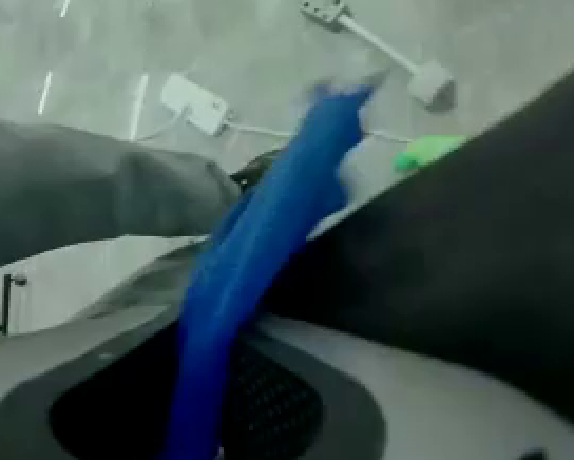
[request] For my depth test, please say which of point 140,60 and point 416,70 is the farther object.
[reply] point 140,60
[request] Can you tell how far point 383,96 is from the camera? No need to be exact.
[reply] roughly 638 millimeters
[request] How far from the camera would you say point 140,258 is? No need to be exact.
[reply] roughly 949 millimeters
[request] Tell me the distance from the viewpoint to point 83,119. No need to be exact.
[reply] roughly 923 millimeters
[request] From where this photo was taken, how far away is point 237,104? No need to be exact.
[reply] roughly 736 millimeters
